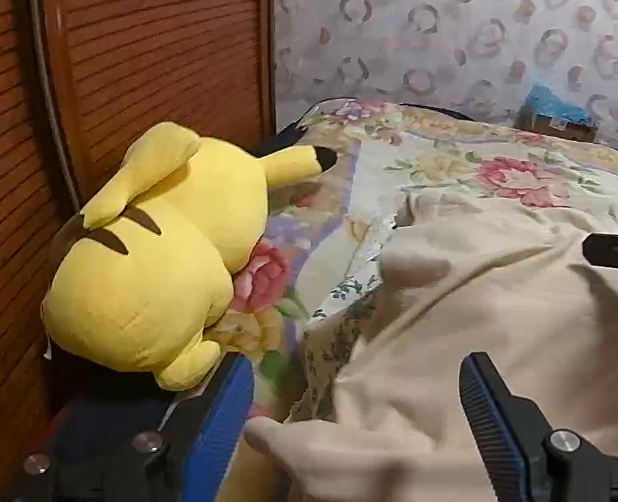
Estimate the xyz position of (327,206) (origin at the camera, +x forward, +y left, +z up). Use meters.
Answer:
(0.719, -0.033, 0.078)

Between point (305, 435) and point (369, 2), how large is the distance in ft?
6.400

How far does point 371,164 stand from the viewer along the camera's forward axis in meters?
0.945

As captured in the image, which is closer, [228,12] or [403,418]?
[403,418]

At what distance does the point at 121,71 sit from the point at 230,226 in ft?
0.988

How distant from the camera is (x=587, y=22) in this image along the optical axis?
4.469 ft

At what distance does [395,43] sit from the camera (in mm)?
1728

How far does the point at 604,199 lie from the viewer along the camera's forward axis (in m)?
0.887

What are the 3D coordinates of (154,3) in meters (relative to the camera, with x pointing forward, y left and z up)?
(0.555, 0.269, 0.405)

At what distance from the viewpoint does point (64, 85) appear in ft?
1.416

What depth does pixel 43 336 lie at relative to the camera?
1.656ft

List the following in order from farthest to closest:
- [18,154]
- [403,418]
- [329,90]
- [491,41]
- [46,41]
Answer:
[329,90], [491,41], [18,154], [46,41], [403,418]

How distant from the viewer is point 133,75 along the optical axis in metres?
0.566

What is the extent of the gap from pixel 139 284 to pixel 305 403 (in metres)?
0.219

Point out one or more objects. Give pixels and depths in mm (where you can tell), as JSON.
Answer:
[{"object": "cream garment", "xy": [496, 345]}, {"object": "bed", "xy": [529, 172], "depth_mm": 988}]

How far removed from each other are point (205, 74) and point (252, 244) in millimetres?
431

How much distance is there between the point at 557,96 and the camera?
161.7cm

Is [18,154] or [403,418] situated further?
[18,154]
